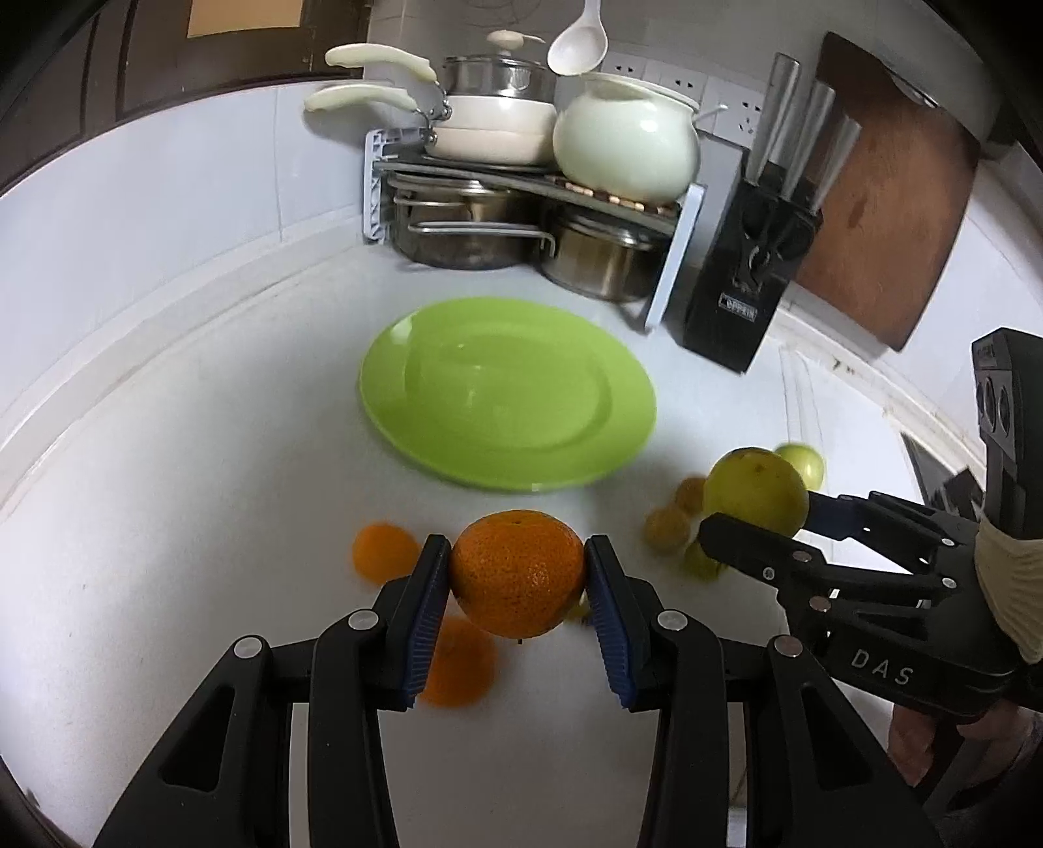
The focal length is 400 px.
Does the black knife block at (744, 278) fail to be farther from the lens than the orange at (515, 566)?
no
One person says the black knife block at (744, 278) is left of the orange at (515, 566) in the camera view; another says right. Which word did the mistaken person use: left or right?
left
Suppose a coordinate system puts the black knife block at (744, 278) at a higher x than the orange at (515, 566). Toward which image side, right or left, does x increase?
right
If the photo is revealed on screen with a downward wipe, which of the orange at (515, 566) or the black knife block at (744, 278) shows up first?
the black knife block
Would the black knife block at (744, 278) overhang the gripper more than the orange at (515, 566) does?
yes
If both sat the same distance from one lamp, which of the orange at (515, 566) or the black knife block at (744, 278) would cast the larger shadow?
the black knife block
